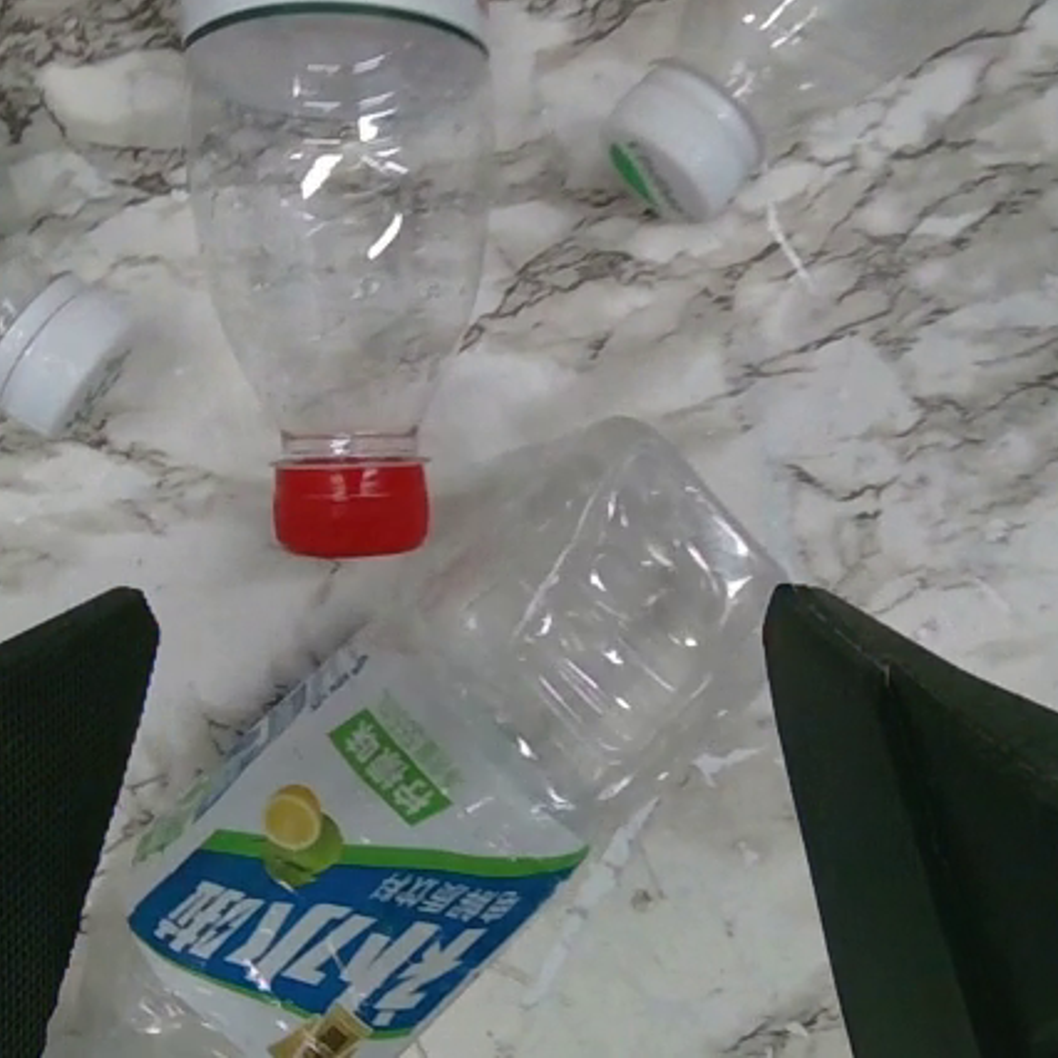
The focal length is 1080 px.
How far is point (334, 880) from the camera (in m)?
0.197
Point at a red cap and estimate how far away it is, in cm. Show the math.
Position in the image: (348, 505)
Edges: (274, 509), (428, 509)
Span in the image = 428 − 274 = 154 px
True span ≈ 3.1 cm
Distance = focal length × true span ÷ span in the image = 1080 × 3.1 ÷ 154 = 21.7 cm
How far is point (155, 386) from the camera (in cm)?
25.0
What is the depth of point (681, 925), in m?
0.277
